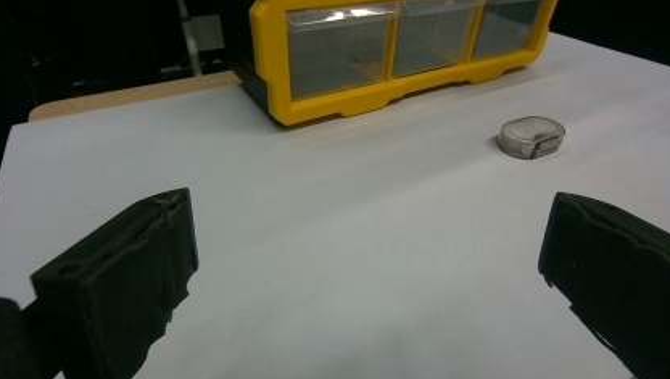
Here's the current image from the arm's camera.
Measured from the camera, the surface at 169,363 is 6.7 in away.
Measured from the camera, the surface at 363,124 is 14.2 in away.
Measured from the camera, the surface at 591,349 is 7.2 in away.
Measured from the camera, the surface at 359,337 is 7.3 in away.
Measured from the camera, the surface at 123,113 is 14.5 in away.
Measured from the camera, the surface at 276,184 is 11.1 in away.
